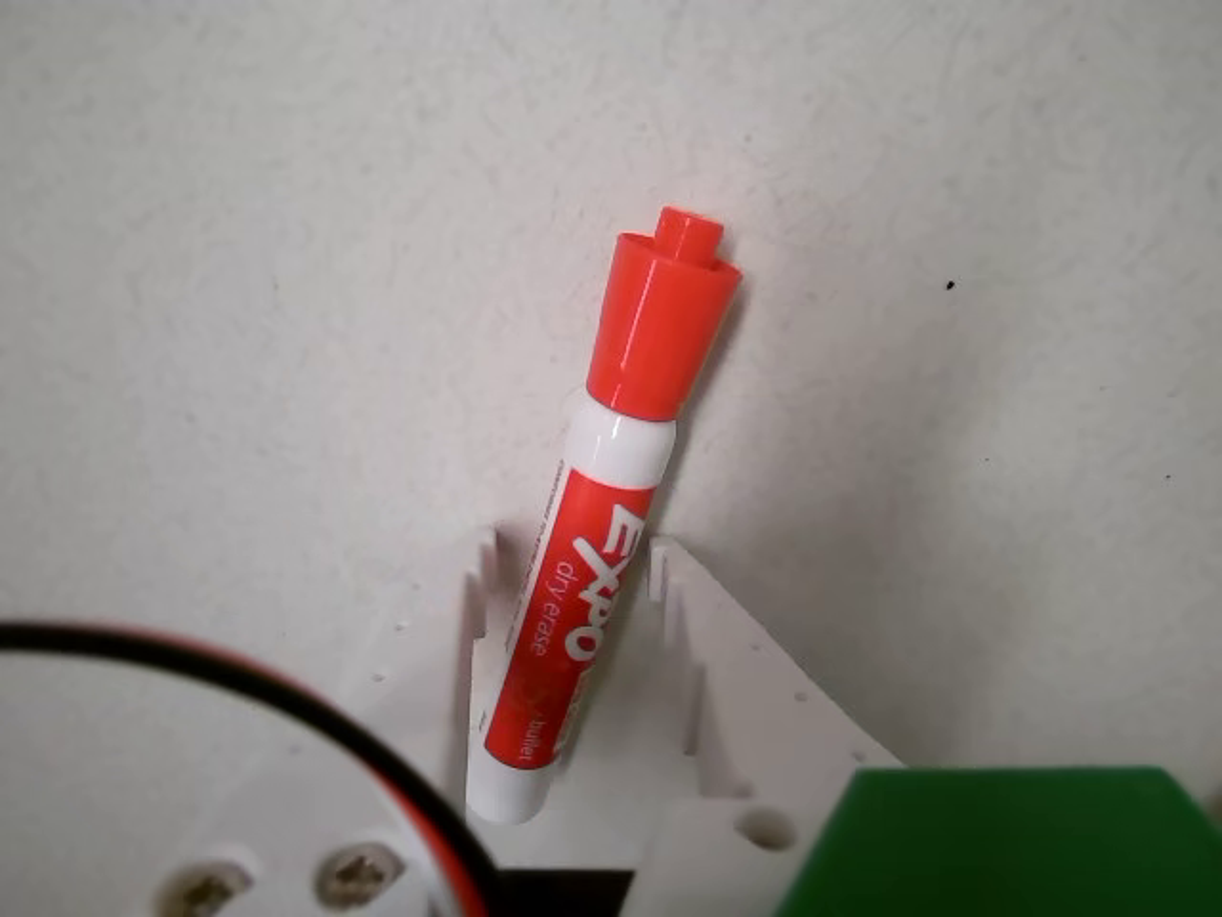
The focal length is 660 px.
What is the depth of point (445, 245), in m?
0.11
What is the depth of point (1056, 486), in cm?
12.7
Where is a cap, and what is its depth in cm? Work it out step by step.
Location: (663, 331)
Opposite edges: (639, 417), (690, 213)
Apparent size = sqrt((690 - 639)**2 + (417 - 213)**2) = 210 px
Physical size ~ 3.3 cm
Depth = focal length * physical size / apparent size = 660 * 3.3 / 210 = 10.4 cm
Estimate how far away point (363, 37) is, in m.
0.10
